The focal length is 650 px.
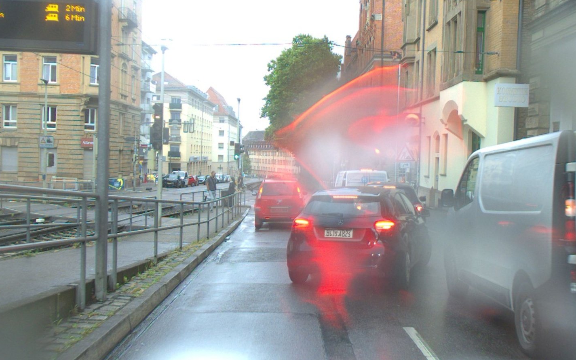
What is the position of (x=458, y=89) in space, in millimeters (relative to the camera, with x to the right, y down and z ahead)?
(6124, -3088, 23505)

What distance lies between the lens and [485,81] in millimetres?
22768

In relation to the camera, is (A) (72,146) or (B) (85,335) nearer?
(B) (85,335)

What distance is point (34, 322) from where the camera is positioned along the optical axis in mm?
5311

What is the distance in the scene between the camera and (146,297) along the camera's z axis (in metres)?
7.45

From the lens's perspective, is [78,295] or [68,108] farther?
[68,108]

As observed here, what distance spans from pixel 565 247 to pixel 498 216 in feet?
5.34

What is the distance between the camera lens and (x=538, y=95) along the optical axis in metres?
17.7

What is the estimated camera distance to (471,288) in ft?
28.8

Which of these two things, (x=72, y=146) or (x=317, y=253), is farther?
(x=72, y=146)

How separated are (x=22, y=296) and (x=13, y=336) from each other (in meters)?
0.73

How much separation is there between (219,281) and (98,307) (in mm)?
3112

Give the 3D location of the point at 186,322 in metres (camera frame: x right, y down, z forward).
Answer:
(-1.09, 1.47, 7.03)

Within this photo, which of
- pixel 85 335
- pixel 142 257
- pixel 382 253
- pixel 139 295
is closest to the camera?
pixel 85 335

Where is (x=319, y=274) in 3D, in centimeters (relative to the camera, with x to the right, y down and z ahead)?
(44, 126, 913)

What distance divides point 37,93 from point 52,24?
50958 millimetres

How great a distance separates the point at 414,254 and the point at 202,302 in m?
3.35

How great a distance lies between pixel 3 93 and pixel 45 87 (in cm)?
355

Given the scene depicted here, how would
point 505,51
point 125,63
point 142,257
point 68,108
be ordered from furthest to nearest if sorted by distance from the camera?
point 125,63, point 68,108, point 505,51, point 142,257

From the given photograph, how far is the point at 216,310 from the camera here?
778 cm

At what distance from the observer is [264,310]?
7733 mm

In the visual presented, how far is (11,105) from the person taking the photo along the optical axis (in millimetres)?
54184

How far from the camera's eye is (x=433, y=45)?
3207 cm
